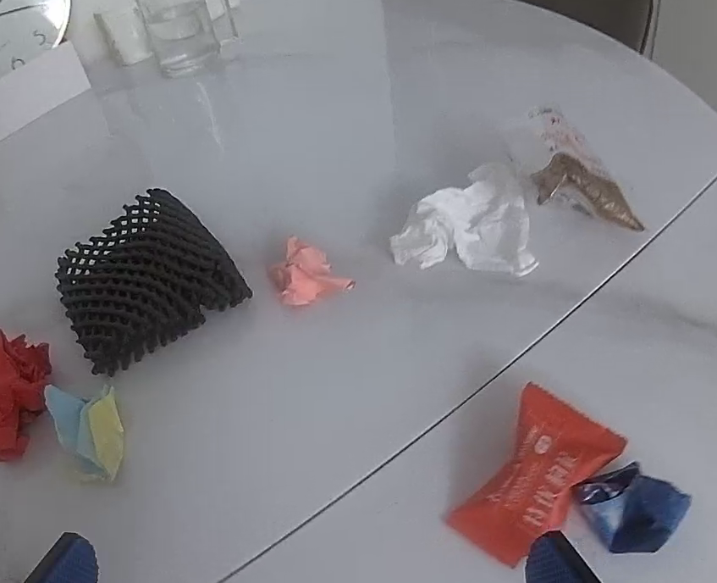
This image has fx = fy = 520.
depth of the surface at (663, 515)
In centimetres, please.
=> approx. 17.4 centimetres
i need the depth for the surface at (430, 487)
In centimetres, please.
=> approx. 23.0 centimetres
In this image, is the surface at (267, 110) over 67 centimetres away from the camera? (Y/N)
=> N
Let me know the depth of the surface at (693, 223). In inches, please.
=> approx. 13.7 inches
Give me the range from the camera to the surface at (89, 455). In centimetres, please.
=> approx. 23.3 centimetres
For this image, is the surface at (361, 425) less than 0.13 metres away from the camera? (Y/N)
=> N
